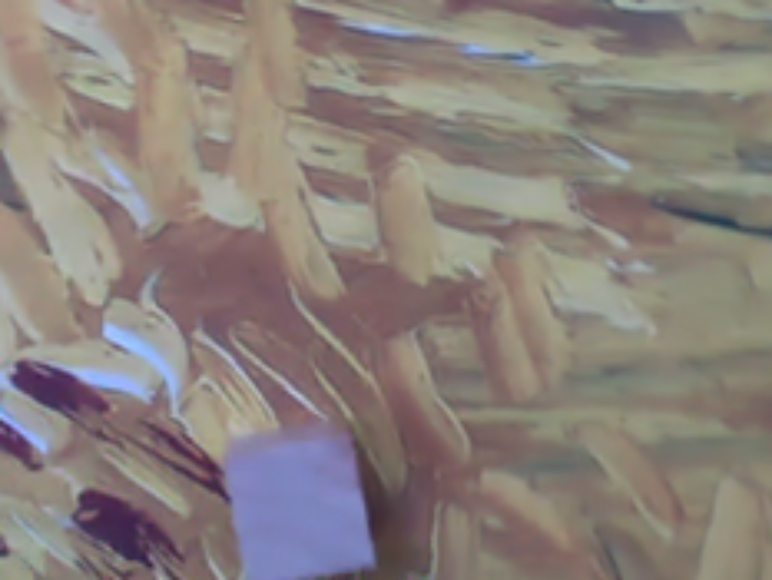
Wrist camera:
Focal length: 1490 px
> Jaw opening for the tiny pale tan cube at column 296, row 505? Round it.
3 centimetres
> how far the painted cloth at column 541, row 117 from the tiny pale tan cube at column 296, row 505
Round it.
11 centimetres
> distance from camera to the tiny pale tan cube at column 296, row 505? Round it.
34 centimetres
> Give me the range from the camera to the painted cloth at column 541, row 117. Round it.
37 centimetres
